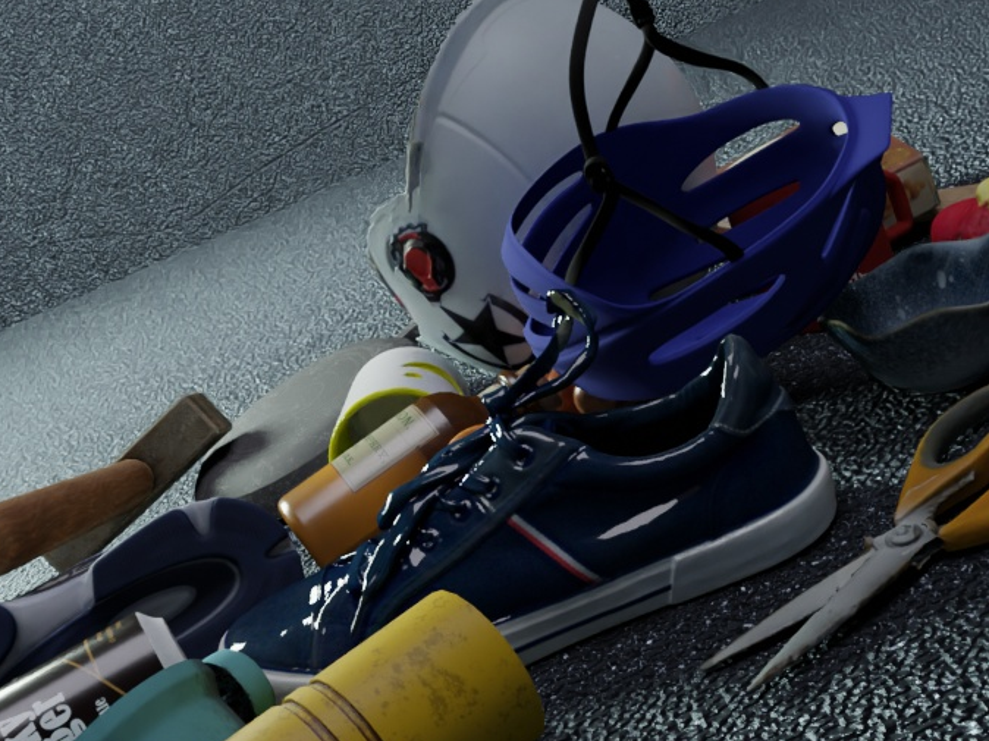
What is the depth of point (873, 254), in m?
0.802
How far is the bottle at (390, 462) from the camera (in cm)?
72.3
